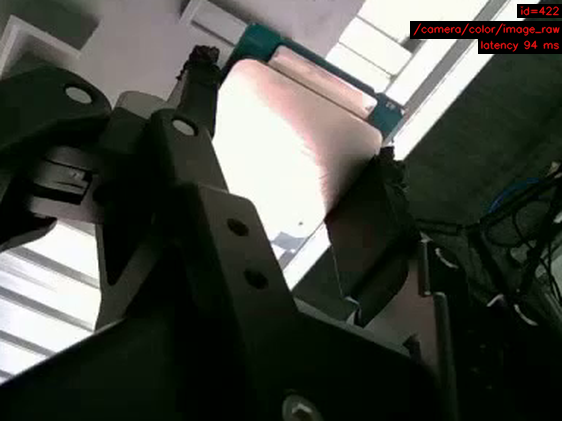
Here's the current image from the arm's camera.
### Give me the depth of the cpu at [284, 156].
approx. 15.4 centimeters

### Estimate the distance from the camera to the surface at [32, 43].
approx. 21.4 centimeters

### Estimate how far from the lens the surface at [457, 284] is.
approx. 11.3 centimeters

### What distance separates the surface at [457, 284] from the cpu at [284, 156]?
approx. 5.9 centimeters

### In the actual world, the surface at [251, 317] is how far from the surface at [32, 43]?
approx. 18.5 centimeters

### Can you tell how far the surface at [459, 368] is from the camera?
approx. 8.7 centimeters

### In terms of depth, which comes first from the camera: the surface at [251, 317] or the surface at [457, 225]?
the surface at [251, 317]

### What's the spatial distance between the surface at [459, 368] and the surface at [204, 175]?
approx. 4.9 centimeters

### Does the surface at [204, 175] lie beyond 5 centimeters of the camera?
yes

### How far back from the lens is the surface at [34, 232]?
approx. 10.2 centimeters

